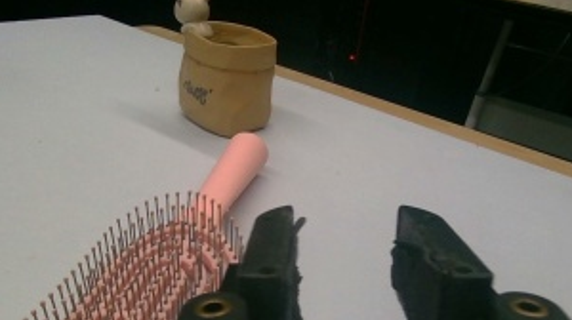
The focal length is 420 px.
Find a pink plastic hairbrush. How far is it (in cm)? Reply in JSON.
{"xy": [185, 252], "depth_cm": 20.2}
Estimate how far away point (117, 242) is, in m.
0.229
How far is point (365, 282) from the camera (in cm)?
22.9
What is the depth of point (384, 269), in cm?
24.0
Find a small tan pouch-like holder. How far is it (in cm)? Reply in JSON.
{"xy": [231, 58], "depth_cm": 31.4}
